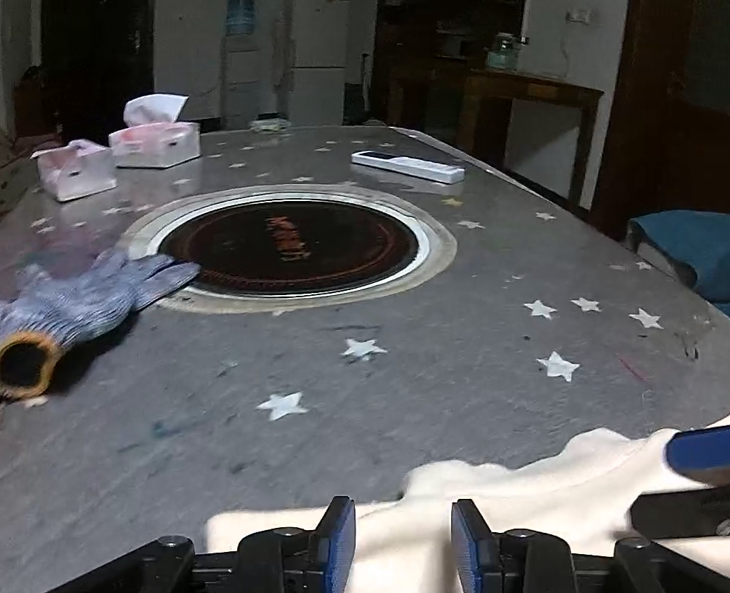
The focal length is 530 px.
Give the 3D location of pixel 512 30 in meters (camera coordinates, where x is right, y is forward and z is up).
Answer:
(0.888, 2.954, 1.734)

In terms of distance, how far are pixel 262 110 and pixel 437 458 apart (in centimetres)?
479.6

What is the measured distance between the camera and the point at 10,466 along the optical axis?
0.210 meters

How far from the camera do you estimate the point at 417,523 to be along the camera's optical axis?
6.65 inches

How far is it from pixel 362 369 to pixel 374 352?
0.020m

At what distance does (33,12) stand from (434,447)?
16.590ft

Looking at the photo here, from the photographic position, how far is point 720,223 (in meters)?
1.154

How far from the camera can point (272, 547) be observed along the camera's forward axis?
0.089 meters

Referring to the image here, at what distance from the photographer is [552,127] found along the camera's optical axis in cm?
267.7

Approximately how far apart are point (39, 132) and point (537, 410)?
14.893 ft

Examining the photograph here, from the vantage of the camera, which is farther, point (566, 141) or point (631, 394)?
point (566, 141)

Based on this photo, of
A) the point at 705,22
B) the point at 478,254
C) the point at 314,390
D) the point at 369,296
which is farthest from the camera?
the point at 705,22

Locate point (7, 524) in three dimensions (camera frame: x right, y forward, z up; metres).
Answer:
(-0.164, 0.179, -0.093)

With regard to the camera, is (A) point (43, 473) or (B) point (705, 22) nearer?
(A) point (43, 473)

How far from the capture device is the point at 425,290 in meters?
0.392

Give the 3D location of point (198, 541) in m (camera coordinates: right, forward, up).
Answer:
(-0.068, 0.185, -0.095)

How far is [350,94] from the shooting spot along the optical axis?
4.649 metres

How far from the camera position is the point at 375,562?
0.521 feet

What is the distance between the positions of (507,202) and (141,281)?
0.430 meters

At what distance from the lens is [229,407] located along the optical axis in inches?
10.22

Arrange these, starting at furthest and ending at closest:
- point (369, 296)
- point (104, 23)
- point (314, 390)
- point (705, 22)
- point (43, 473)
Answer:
point (104, 23), point (705, 22), point (369, 296), point (314, 390), point (43, 473)

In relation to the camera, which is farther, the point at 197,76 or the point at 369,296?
the point at 197,76

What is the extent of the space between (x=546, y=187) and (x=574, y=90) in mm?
701
